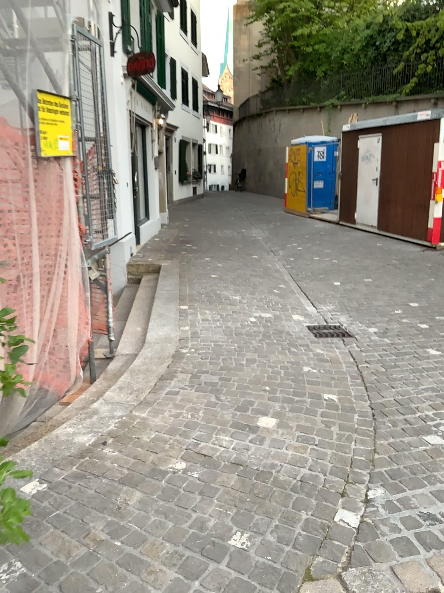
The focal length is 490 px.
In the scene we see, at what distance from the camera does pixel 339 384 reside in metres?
3.62

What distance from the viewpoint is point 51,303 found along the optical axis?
368 centimetres

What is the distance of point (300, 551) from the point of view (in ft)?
6.69

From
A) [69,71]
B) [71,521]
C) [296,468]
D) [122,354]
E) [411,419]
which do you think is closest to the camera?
[71,521]

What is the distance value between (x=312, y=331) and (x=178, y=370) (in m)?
1.56

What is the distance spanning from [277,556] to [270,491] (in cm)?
41

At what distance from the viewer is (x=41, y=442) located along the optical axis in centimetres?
280

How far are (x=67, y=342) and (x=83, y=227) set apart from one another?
0.93 meters

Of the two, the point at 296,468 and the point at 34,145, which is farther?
the point at 34,145

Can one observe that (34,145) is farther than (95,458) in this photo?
Yes

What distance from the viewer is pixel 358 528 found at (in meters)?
2.18

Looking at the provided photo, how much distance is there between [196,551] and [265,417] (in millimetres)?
1179

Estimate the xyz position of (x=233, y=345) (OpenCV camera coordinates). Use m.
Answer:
(0.09, 0.44, 4.32)

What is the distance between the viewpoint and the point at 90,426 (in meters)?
2.97

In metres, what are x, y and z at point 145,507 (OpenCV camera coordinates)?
(-0.36, 0.98, 2.28)

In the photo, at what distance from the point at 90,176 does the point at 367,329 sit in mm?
2918

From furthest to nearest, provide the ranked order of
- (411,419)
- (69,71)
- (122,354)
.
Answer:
1. (122,354)
2. (69,71)
3. (411,419)

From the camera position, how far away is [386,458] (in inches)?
106

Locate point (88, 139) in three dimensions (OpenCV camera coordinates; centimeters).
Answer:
(-110, -126, 402)

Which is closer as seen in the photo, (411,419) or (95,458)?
(95,458)

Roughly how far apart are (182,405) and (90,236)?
170cm

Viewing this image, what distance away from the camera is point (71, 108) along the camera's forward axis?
142 inches

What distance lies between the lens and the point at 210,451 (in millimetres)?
2711
